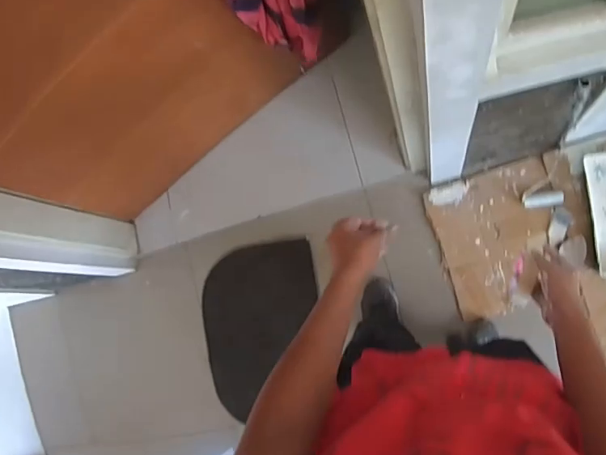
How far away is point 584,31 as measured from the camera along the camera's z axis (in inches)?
25.35

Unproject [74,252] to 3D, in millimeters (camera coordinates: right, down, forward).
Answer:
(-680, 76, 1366)

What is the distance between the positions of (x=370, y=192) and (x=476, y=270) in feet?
1.235

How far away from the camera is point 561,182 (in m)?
1.255

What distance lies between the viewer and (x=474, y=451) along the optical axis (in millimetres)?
314

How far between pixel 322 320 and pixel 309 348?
43 millimetres

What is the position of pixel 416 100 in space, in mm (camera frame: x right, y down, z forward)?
(199, -226, 851)

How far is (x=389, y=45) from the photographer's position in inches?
24.34

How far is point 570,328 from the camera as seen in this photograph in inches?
19.77

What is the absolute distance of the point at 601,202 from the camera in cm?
121.4

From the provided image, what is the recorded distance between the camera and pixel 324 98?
55.72 inches

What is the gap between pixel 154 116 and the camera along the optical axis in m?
1.188

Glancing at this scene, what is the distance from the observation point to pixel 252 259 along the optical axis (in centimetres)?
144.9

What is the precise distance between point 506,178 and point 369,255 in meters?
0.894

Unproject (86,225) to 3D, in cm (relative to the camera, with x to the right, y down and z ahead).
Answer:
(-67.8, -0.2, 145.4)
